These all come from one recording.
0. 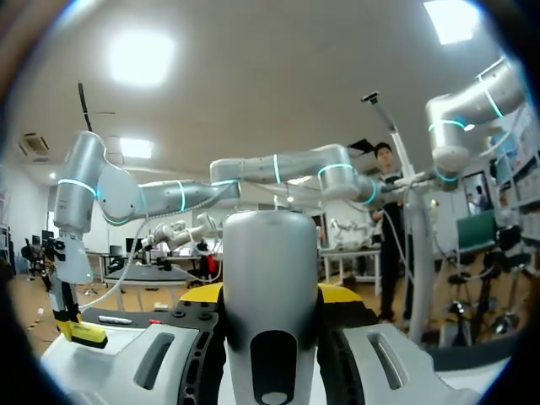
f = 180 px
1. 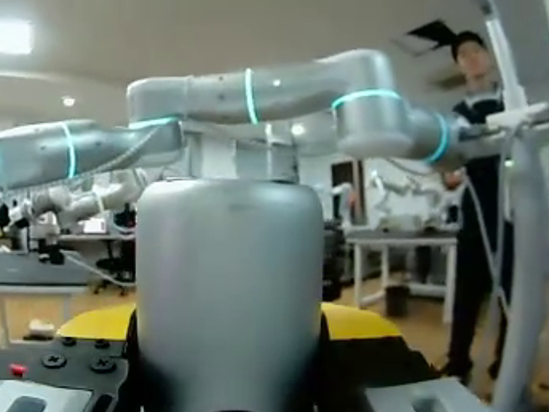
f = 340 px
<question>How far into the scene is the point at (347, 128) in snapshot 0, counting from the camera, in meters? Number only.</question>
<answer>2.47</answer>
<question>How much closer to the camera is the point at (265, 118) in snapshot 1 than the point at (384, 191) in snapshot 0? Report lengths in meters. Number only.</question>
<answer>0.14</answer>
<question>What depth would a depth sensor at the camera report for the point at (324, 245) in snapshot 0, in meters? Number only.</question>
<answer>5.84</answer>
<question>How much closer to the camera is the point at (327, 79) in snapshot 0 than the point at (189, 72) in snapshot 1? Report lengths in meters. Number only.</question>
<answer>1.98</answer>
